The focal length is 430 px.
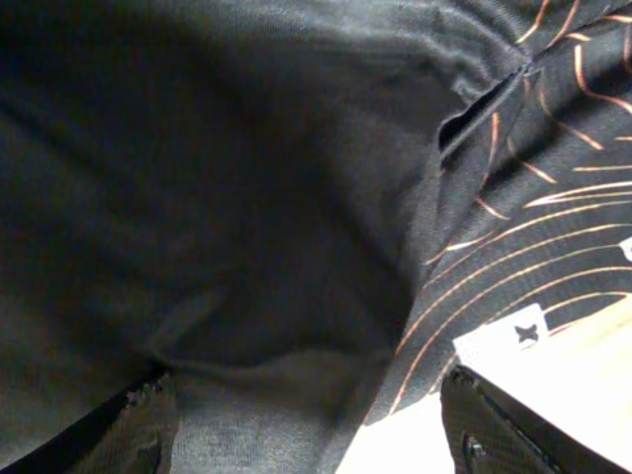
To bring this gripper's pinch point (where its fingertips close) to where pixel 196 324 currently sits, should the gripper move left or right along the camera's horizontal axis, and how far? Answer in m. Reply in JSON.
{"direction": "left", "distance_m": 0.027}

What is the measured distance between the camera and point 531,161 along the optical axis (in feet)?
0.379

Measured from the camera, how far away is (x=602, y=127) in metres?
0.118

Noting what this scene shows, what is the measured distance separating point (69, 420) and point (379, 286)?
0.272 ft

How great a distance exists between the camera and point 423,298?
0.382 ft

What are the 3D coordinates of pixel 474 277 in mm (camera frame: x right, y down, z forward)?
(44, 11, 119)

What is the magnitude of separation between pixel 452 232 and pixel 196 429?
8.4 centimetres

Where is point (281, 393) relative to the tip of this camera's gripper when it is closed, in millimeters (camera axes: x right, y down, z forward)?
(-7, 7, 17)

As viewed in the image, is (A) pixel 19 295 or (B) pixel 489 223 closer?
(A) pixel 19 295

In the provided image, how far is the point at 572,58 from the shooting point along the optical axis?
112mm

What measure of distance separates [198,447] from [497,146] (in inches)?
4.35

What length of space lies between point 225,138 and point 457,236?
0.065m

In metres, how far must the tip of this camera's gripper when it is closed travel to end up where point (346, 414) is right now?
0.029

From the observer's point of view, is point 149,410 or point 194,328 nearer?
point 149,410

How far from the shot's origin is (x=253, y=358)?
0.353 ft

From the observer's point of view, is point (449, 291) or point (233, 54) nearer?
point (233, 54)

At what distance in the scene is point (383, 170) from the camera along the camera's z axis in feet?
0.339

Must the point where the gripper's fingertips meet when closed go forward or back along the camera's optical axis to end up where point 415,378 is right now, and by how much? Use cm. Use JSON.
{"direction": "forward", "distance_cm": 2.6}

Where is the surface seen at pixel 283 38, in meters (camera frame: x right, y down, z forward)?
(-0.007, -0.043, 0.093)

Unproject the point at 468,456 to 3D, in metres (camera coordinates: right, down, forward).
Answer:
(0.030, 0.043, 0.084)

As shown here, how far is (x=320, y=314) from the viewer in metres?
0.108

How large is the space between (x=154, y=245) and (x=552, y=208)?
10.6 cm

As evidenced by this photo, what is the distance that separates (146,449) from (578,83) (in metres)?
0.135

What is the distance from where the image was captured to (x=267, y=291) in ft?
0.345

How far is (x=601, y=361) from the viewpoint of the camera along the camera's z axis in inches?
5.21
